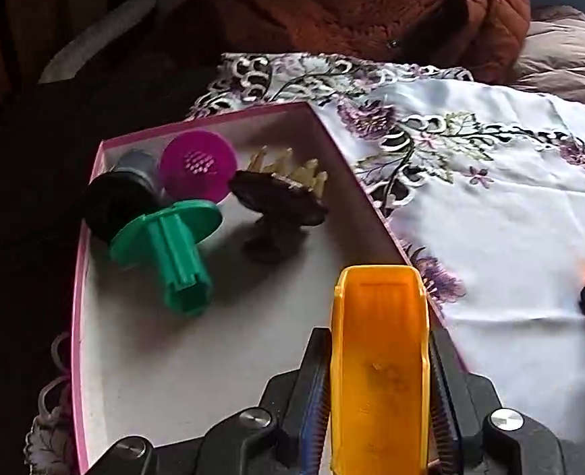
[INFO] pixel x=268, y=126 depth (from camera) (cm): 35
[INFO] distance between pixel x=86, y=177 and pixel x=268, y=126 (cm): 18
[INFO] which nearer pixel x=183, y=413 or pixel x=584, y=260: pixel x=183, y=413
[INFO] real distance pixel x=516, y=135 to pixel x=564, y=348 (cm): 25
